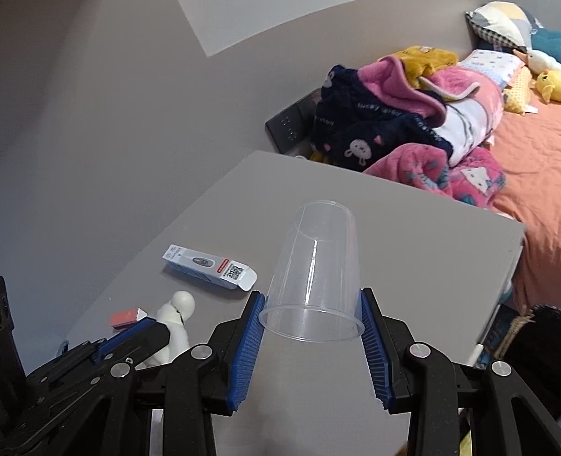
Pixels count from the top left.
Prompt: What depth would a depth sensor at the camera report for pixel 101,239, in inches? Use a full sentence.
Response: Measured from the camera, pixel 101,239 is 17.0 inches away.

Prompt: What depth does the camera see pixel 376,18 at, in inches? Use a full sentence.
Response: The camera is separated from pixel 376,18 by 24.0 inches.

Prompt: Does pixel 270,369 lie farther from the camera than pixel 423,409?
Response: Yes.

Prompt: Quick one: depth of pixel 514,291, in inches? Use a full sentence.
Response: Seen from the camera, pixel 514,291 lies at a depth of 21.2 inches.

Prompt: Find the distance between pixel 280,71 and the camera. Answer in inches. Use a full sentence.
Response: Looking through the camera, pixel 280,71 is about 20.7 inches away.

Prompt: i need the depth for pixel 375,174
Answer in inches. Use a full sentence.
Response: Judging by eye, pixel 375,174 is 17.0 inches from the camera.

